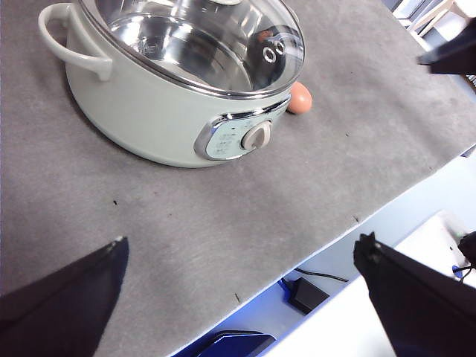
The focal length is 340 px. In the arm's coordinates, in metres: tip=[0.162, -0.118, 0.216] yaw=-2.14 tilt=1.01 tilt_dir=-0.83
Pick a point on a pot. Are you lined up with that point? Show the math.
Pot: at (184, 81)
Spot straight below the gripper: (150, 340)
Gap right in the image ≈ -0.022 m (as if seen from straight overhead; perspective puts the point's pixel right of the landing spot)
Gap up in the image ≈ 0.171 m
Image right, in the arm's axes = (cos(yaw), sin(yaw)) = (cos(-2.14), sin(-2.14)) = (-0.539, -0.842)
Image up, in the arm's axes = (-sin(yaw), cos(yaw)) = (0.842, -0.539)
Move = gap right * image right + gap up * image up = -0.022 * (-0.539, -0.842) + 0.171 * (0.842, -0.539) = (0.156, -0.074) m
Target = tip + move = (0.162, -0.118) + (0.156, -0.074) = (0.318, -0.192) m
Distance to move = sqrt(0.156^2 + (-0.074)^2) = 0.173 m
Lined up (within 0.02 m)? 0.173 >= 0.02, so no
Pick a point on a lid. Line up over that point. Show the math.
Lid: at (219, 47)
Spot straight below the gripper: (150, 340)
Gap right in the image ≈ 0.029 m
Gap up in the image ≈ 0.354 m
Image right, in the arm's axes = (cos(yaw), sin(yaw)) = (cos(-2.14), sin(-2.14)) = (-0.539, -0.842)
Image up, in the arm's axes = (-sin(yaw), cos(yaw)) = (0.842, -0.539)
Move = gap right * image right + gap up * image up = 0.029 * (-0.539, -0.842) + 0.354 * (0.842, -0.539) = (0.282, -0.215) m
Target = tip + move = (0.162, -0.118) + (0.282, -0.215) = (0.444, -0.333) m
Distance to move = sqrt(0.282^2 + (-0.215)^2) = 0.355 m
Lined up to begin with (within 0.02 m)? 0.355 >= 0.02, so no
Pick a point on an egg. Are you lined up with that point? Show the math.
Egg: at (301, 98)
Spot straight below the gripper: (150, 340)
Gap right in the image ≈ 0.176 m
Gap up in the image ≈ 0.350 m
Image right, in the arm's axes = (cos(yaw), sin(yaw)) = (cos(-2.14), sin(-2.14)) = (-0.539, -0.842)
Image up, in the arm's axes = (-sin(yaw), cos(yaw)) = (0.842, -0.539)
Move = gap right * image right + gap up * image up = 0.176 * (-0.539, -0.842) + 0.350 * (0.842, -0.539) = (0.200, -0.337) m
Target = tip + move = (0.162, -0.118) + (0.200, -0.337) = (0.362, -0.455) m
Distance to move = sqrt(0.200^2 + (-0.337)^2) = 0.392 m
Lined up (within 0.02 m)? 0.392 >= 0.02, so no
